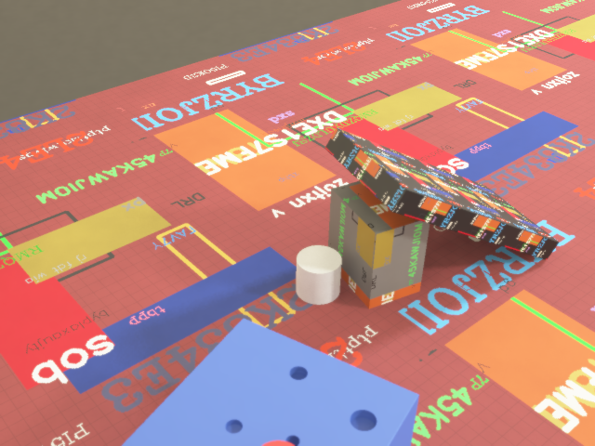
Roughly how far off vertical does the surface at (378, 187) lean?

31°

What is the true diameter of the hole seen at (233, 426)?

0.3 inches

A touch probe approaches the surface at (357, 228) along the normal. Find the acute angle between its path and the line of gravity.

90°

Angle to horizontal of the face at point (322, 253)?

0°

